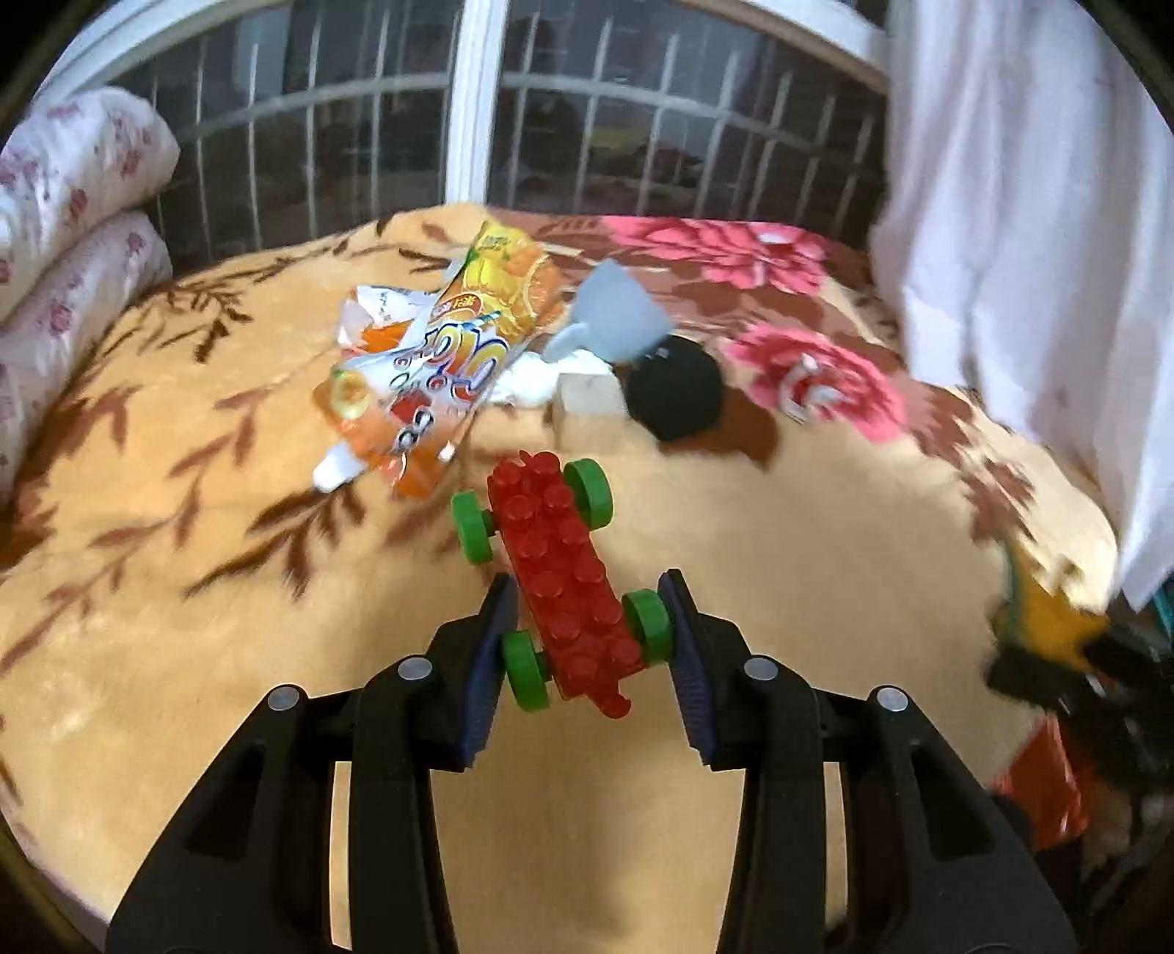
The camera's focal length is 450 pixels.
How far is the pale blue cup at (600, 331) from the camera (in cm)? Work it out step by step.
True span ≈ 5.2 cm
Edge pixels: (572, 301), (630, 363)
Span in pixels = √((630 − 572)² + (363 − 301)²) = 85 px
Depth = focal length × true span ÷ span in pixels = 450 × 5.2 ÷ 85 = 27.5 cm
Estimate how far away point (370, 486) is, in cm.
21.1
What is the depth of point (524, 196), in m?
0.611
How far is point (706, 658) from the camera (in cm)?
7.9
